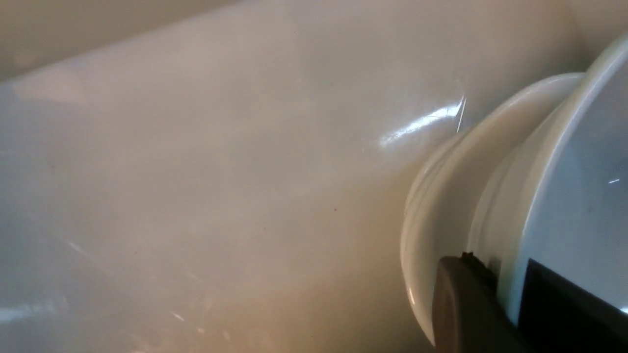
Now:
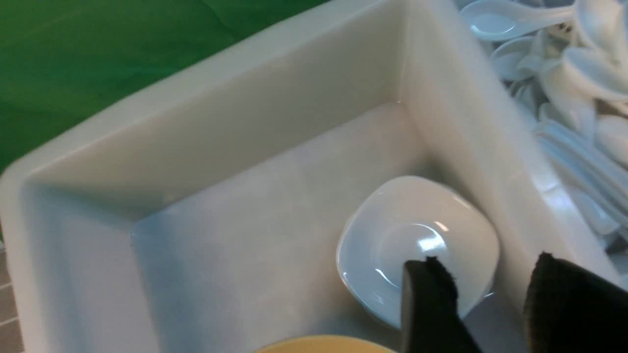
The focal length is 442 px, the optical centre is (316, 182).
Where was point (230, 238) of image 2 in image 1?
[122, 179]
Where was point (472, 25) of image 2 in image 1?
out of view
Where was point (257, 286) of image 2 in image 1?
[178, 290]
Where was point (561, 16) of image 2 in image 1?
out of view
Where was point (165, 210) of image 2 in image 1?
out of view
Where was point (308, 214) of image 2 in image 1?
[300, 144]
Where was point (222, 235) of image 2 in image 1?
[104, 172]
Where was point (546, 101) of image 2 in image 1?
out of view
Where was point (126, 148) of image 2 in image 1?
out of view
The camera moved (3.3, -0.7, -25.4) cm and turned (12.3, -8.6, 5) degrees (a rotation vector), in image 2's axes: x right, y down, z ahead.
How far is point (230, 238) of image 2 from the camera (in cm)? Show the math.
Same point in image 1: (122, 179)
Lens distortion: small
Without the rotation = (122, 179) rotated by (-12.3, 8.6, -5) degrees = (198, 287)
Disparity in y = 287 − 238 = 49 px
Pixels from centre = 287 − 182 = 105 px
Depth = (focal length × move down − pixels from centre × move ahead) / disparity = (442 × (-0.7) − 105 × (-25.4)) / 49 = (-309.4 − (-2667)) / 49 = 2357.6 / 49 = 48.1 cm
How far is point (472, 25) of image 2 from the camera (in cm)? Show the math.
Same point in image 1: out of view, so can't triangulate
Depth ≈ 42.0 cm
